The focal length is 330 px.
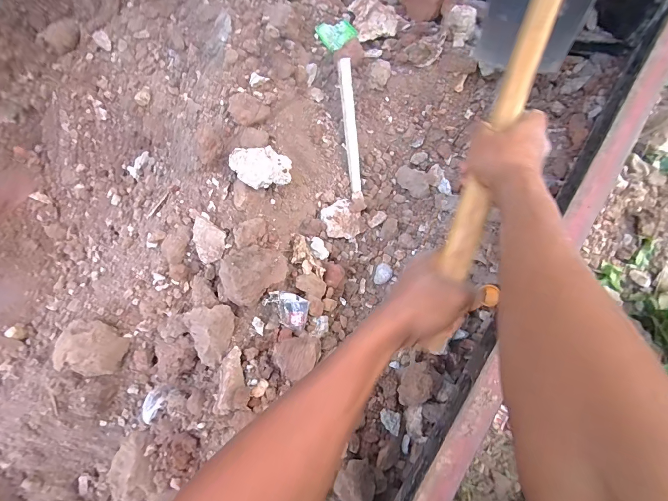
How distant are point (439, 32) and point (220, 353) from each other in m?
0.804

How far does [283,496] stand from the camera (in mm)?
222

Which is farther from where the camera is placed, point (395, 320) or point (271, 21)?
point (271, 21)

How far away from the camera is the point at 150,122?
26.90 inches

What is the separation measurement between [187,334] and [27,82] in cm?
79.9

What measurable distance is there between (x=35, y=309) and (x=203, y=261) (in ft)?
1.849

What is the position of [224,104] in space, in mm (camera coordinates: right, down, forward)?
(-200, -266, 595)

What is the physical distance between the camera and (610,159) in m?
0.465

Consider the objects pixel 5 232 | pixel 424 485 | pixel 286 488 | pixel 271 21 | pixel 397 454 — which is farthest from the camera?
pixel 5 232

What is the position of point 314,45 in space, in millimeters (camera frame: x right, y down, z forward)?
(-43, -446, 711)

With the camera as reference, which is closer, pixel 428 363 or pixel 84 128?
pixel 428 363

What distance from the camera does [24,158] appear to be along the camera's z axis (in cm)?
84.7

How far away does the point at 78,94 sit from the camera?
73.3 centimetres

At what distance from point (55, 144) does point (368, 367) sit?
95.2 centimetres

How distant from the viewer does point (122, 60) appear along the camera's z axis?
72.2 centimetres

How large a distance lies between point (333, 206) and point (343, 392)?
19.24 inches

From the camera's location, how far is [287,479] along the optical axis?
22.5cm

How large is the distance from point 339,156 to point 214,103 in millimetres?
272

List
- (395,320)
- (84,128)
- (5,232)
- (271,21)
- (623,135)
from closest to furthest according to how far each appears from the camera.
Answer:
(395,320) → (623,135) → (271,21) → (84,128) → (5,232)

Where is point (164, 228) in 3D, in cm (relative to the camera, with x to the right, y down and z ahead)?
(-33.1, -4.2, 64.1)

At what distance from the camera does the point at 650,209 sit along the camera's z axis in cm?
135.2

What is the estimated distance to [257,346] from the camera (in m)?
0.578
